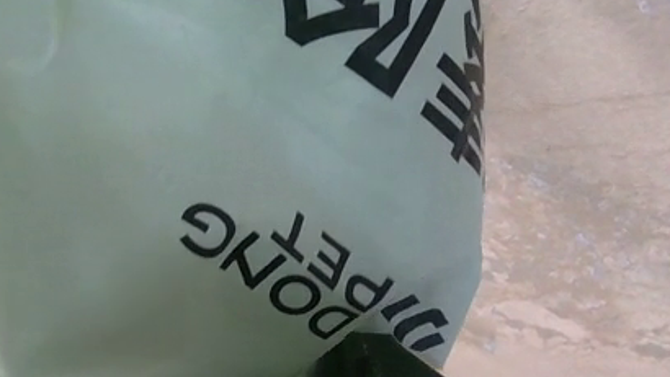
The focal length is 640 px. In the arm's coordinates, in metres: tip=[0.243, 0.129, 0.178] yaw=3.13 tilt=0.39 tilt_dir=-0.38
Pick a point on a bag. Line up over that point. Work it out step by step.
Bag: at (142, 137)
Spot straight below the gripper: (445, 11)
Offset right in the image ~ 0.001 m
Offset up in the image ~ 0.076 m, after correcting for the viewing angle (in raw pixels, the point is below the landing spot)
Image right, in the arm's axes = (cos(yaw), sin(yaw)) = (cos(3.13), sin(3.13)) = (-1.000, 0.012)
Image up, in the arm's axes = (-sin(yaw), cos(yaw)) = (-0.012, -1.000)
Move = offset right * image right + offset up * image up = 0.001 * (-1.000, 0.012) + 0.076 * (-0.012, -1.000) = (-0.002, -0.076) m
New position = tip + move = (0.243, 0.129) + (-0.002, -0.076) = (0.241, 0.053) m
Length of the move = sqrt((-0.002)**2 + (-0.076)**2) = 0.076 m
Lined up to begin with (within 0.02 m)? 0.076 >= 0.02, so no
